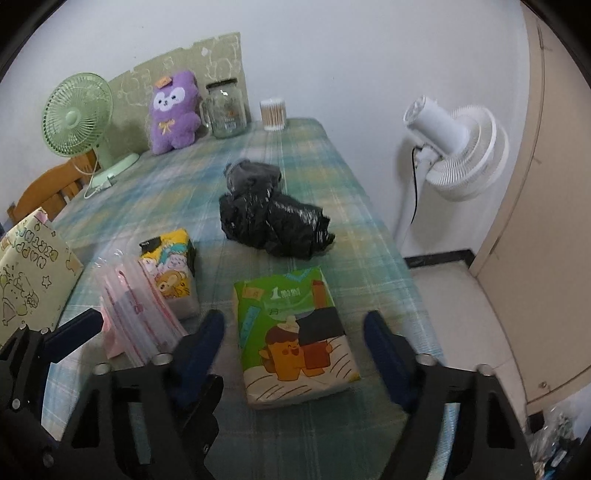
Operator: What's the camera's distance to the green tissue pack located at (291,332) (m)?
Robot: ~0.104 m
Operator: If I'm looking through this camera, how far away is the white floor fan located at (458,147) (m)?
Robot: ~0.391 m
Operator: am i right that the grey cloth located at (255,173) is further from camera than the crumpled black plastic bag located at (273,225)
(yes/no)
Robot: yes
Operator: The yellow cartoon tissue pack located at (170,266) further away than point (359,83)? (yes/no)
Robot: no
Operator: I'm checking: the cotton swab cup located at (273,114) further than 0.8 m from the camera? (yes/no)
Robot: no
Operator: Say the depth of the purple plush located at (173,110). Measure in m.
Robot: ~0.403 m
